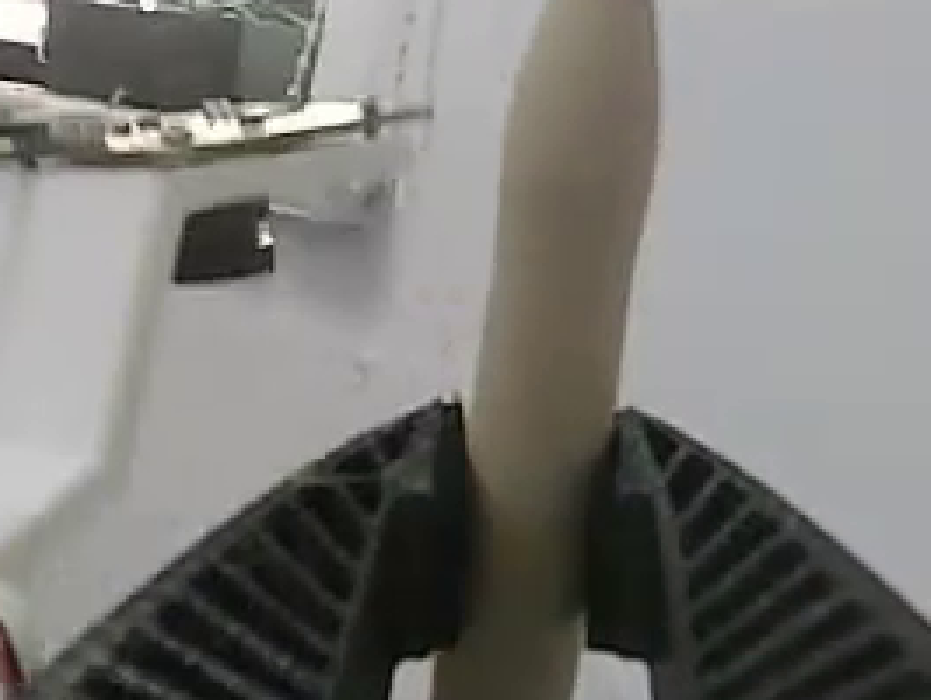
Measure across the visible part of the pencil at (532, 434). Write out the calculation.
Physical size ≈ 1.1 cm
Opposite edges: (463, 424), (605, 445)
Size in the image = sqrt((605 - 463)^2 + (445 - 424)^2) = 144 px
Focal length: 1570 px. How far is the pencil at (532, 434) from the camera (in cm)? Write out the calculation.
Distance from the camera = focal length * physical size / size in the image = 1570 * 1.1 / 144 = 12.0 cm
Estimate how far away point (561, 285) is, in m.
0.121
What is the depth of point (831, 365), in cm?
62.1
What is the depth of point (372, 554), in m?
0.108
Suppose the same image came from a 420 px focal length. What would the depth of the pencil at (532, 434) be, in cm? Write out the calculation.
Distance from the camera = focal length * physical size / size in the image = 420 * 1.1 / 144 = 3.2 cm
